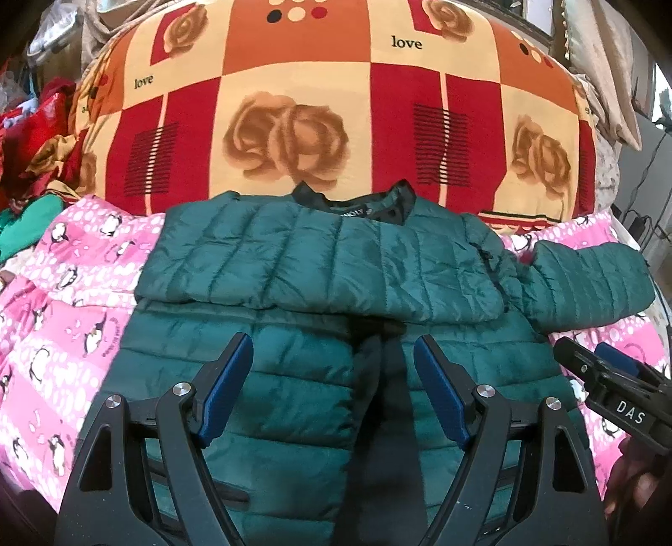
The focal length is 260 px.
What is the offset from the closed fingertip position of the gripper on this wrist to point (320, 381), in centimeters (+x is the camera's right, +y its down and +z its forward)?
(-0.9, 4.2, 4.5)

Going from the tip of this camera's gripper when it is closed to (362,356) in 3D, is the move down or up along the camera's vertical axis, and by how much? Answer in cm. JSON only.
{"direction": "down", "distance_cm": 2.8}

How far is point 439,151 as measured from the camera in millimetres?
368

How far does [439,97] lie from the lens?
0.338 m

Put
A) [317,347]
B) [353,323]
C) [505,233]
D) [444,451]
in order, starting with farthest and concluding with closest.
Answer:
[505,233] > [353,323] > [317,347] > [444,451]

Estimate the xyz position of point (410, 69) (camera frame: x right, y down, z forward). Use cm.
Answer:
(13.1, -34.9, 32.1)

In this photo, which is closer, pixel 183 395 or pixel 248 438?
pixel 183 395

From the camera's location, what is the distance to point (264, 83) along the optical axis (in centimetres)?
33.1

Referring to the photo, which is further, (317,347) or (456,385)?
(317,347)

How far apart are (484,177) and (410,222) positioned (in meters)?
0.191

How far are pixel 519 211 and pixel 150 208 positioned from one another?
27.24 inches

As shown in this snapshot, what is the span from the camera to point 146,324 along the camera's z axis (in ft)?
0.612

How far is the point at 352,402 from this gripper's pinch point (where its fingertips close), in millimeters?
67

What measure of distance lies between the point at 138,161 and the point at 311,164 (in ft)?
1.125

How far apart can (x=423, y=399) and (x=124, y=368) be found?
241 millimetres

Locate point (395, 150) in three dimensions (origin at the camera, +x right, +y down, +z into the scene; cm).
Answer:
(9.8, -19.7, 36.7)

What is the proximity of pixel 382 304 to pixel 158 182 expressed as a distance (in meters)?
0.434

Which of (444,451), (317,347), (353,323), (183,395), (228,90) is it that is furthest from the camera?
(228,90)

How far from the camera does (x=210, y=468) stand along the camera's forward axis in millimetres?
118

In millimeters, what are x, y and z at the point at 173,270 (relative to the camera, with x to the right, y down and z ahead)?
(-150, -5, 211)

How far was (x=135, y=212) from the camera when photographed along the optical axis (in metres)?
0.378

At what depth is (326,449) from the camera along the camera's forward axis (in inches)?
5.48

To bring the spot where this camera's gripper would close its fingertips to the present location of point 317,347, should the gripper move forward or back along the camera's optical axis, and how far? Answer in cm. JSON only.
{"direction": "forward", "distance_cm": 6.5}

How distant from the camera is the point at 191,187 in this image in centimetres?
37.4

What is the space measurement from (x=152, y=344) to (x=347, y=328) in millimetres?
169

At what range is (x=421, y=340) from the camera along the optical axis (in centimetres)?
10.9

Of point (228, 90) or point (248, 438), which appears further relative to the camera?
point (228, 90)
